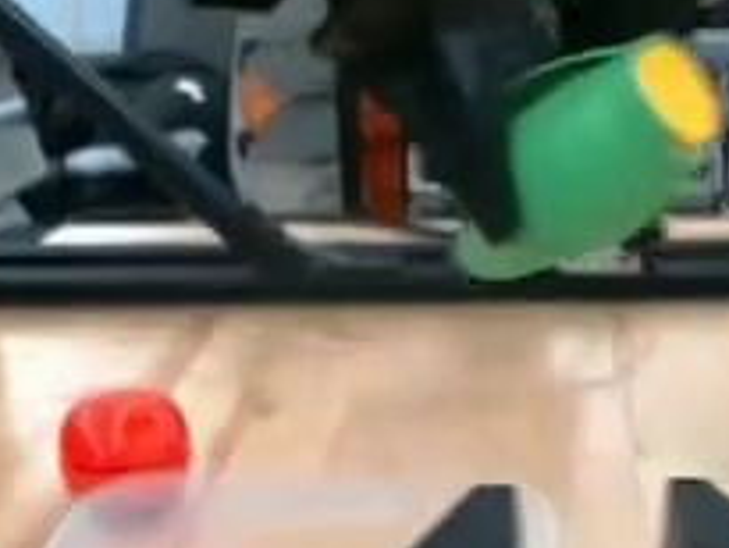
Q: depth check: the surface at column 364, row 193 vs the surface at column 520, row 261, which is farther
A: The surface at column 364, row 193 is the more distant one.
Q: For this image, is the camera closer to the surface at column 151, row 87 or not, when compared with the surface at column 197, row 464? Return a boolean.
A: false
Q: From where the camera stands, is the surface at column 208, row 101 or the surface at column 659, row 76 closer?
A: The surface at column 659, row 76 is nearer the lens.
